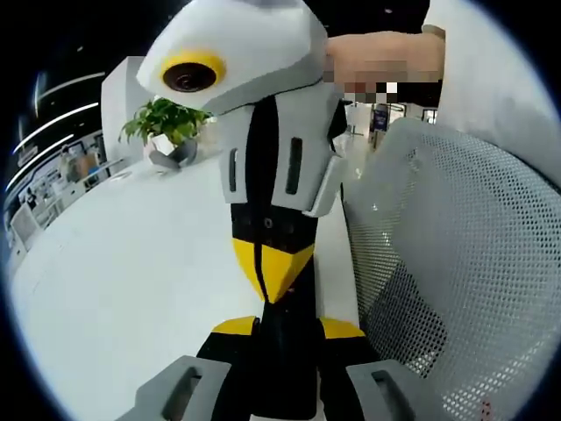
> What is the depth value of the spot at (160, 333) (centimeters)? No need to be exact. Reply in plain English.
The depth of the spot at (160, 333) is 10 centimeters.
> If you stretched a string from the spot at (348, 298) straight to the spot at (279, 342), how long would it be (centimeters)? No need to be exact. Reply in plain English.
Going straight from the spot at (348, 298) to the spot at (279, 342) covers 7 centimeters.
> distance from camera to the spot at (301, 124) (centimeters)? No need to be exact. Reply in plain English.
The range from the camera to the spot at (301, 124) is 7 centimeters.
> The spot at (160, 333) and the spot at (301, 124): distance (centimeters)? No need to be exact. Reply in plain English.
As the crow flies, the spot at (160, 333) to the spot at (301, 124) is 18 centimeters.
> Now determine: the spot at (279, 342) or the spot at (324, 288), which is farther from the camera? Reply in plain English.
Out of the spot at (279, 342) and the spot at (324, 288), the one further from the camera is the spot at (324, 288).
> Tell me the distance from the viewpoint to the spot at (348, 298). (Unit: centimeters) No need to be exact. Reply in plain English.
The z-distance from the camera to the spot at (348, 298) is 14 centimeters.
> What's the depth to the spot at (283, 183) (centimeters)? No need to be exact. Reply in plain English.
The depth of the spot at (283, 183) is 9 centimeters.
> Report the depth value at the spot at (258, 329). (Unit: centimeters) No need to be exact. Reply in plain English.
The distance from the camera to the spot at (258, 329) is 9 centimeters.
